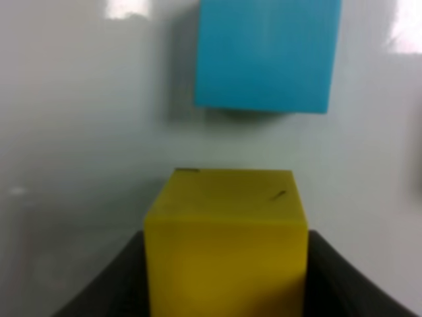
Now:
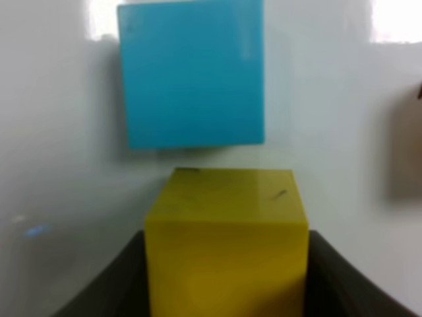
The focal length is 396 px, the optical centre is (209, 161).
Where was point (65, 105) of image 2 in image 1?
[119, 63]
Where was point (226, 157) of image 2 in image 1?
[269, 130]
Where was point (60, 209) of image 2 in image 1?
[103, 164]
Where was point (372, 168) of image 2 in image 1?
[411, 155]
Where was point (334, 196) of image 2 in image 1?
[370, 179]
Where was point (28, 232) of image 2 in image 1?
[69, 183]
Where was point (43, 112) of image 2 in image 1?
[97, 67]
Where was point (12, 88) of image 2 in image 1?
[70, 41]
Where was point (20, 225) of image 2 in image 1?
[63, 175]
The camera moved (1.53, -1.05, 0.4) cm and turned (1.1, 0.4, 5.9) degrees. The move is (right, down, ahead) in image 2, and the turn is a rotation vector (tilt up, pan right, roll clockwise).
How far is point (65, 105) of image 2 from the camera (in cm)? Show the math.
In image 1: (119, 63)
Lens distortion: small
With the camera's turn undone = (119, 63) rotated by (-1.1, -0.4, -5.9) degrees = (107, 81)
Shift in x = 107 - 65 = 42 px
Pixels from centre = 107 - 209 = -102 px
Depth = (focal length * move right - pixels from centre * move ahead) / shift = (396 * 1.53 - (-102) * 0.4) / 42 = (605.88 - (-40.8)) / 42 = 646.68 / 42 = 15.4 cm
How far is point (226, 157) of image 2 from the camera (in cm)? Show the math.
In image 1: (269, 130)
Lens distortion: small
With the camera's turn undone = (269, 130) rotated by (-1.1, -0.4, -5.9) degrees = (263, 132)
Shift in x = 263 - 226 = 37 px
Pixels from centre = 263 - 209 = 54 px
Depth = (focal length * move right - pixels from centre * move ahead) / shift = (396 * 1.53 - 54 * 0.4) / 37 = (605.88 - 21.6) / 37 = 584.28 / 37 = 15.8 cm
